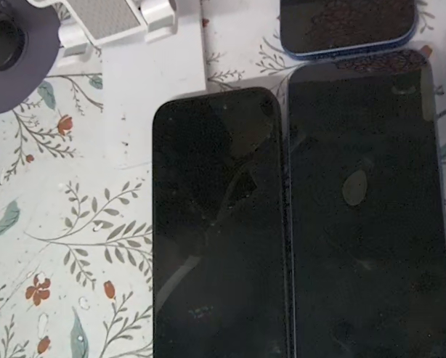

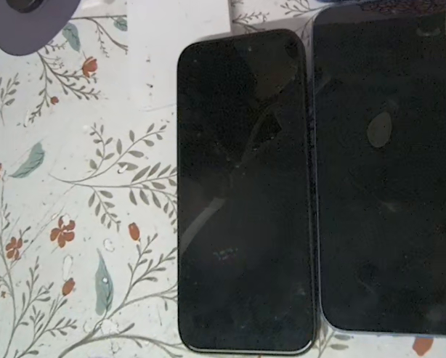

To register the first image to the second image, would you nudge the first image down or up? up
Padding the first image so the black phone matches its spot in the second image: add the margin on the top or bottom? bottom
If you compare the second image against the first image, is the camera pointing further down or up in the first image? up
